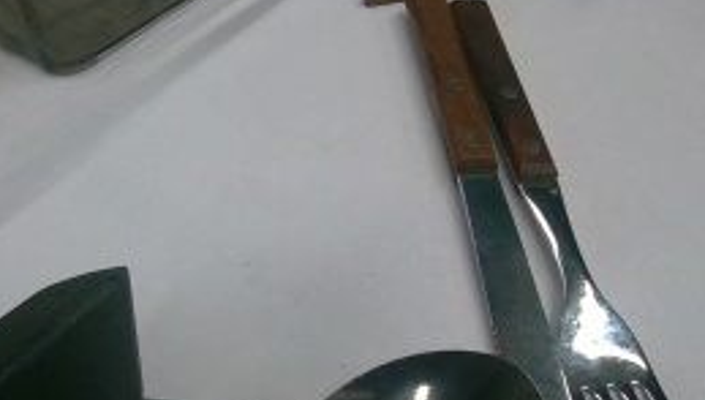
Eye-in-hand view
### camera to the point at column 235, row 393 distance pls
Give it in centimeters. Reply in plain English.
From the lens, the point at column 235, row 393 is about 13.5 cm away.

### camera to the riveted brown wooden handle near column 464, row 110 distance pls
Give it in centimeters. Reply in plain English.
From the lens, the riveted brown wooden handle near column 464, row 110 is about 19.2 cm away.

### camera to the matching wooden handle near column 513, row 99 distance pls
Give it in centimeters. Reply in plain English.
From the lens, the matching wooden handle near column 513, row 99 is about 19.7 cm away.

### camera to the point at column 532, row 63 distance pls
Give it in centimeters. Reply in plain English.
From the lens, the point at column 532, row 63 is about 23.1 cm away.

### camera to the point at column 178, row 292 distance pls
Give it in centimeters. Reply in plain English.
From the lens, the point at column 178, row 292 is about 15.3 cm away.

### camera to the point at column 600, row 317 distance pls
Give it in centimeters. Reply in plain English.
From the lens, the point at column 600, row 317 is about 14.9 cm away.

